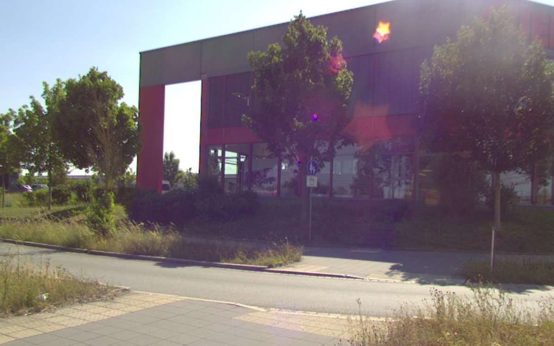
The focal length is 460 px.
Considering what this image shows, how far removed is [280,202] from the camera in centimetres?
2527

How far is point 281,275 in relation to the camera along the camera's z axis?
1106cm

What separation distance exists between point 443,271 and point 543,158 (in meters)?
6.75

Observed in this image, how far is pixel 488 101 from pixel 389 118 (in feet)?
23.8

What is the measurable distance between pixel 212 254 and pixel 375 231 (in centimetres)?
763

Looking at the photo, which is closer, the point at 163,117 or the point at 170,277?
the point at 170,277

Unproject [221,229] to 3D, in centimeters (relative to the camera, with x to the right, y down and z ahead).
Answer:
(-254, 250, 2119)

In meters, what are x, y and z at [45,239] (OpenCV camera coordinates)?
(-8.08, 2.28, 16.11)

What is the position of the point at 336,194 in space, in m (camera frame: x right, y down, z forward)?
(3.72, 1.32, 29.12)

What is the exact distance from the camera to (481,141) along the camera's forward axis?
52.7ft

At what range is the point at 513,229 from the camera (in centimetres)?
1779

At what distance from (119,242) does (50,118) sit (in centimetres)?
1446

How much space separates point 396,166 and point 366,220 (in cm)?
626

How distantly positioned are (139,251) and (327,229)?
813cm

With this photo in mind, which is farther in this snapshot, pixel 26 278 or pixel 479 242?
pixel 479 242

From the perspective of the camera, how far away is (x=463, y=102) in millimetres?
15637

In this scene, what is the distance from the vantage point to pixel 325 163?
20.0 metres

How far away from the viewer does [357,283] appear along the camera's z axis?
974 cm

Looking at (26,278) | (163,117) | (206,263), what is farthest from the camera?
(163,117)

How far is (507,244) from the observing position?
16176 mm

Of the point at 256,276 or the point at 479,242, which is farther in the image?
the point at 479,242

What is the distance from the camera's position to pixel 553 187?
25.6 metres

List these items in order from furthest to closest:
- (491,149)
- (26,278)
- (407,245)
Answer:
(407,245), (491,149), (26,278)
